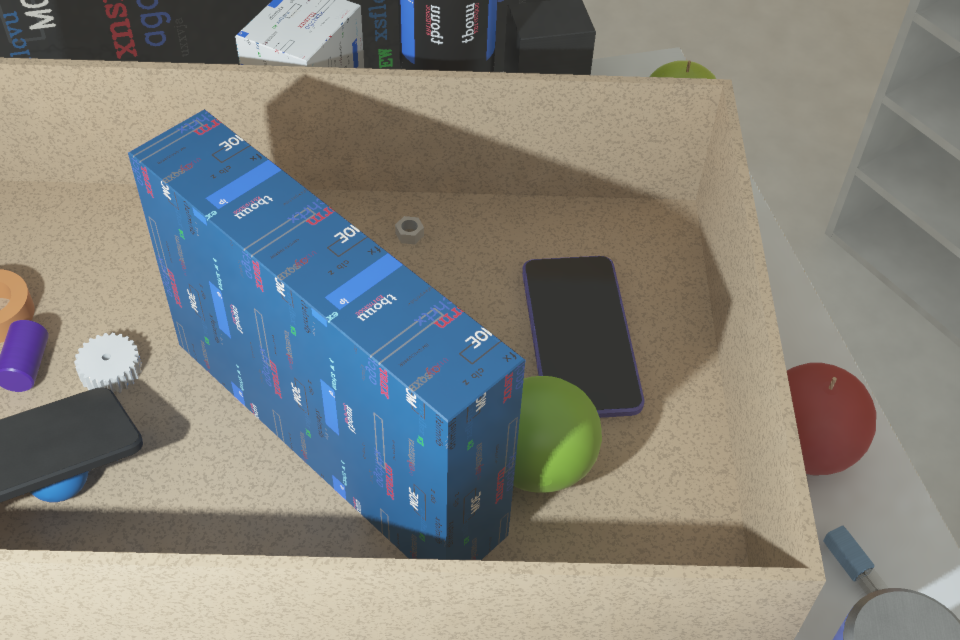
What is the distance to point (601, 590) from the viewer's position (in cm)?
63.1

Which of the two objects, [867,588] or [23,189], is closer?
[867,588]

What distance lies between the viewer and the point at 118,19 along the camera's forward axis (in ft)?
4.154

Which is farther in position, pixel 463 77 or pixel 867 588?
pixel 463 77

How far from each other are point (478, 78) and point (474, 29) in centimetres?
5.7

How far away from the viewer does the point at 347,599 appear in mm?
642

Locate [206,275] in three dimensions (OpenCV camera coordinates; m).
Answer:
(-0.166, -0.027, 0.728)

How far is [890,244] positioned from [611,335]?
142.0 cm

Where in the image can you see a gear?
(108, 362)

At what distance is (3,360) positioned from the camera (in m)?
0.807

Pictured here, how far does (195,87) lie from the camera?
875mm

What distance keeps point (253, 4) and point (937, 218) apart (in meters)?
1.195

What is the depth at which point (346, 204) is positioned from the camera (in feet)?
3.098

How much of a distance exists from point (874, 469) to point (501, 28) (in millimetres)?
778

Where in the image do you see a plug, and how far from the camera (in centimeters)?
(853, 559), 74.9 centimeters

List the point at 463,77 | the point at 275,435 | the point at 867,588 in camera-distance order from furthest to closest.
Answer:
the point at 463,77 → the point at 275,435 → the point at 867,588

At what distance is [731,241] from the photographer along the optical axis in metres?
0.827

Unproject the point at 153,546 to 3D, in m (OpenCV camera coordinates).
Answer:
(-0.205, 0.142, 0.751)

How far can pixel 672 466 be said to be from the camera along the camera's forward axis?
0.800m
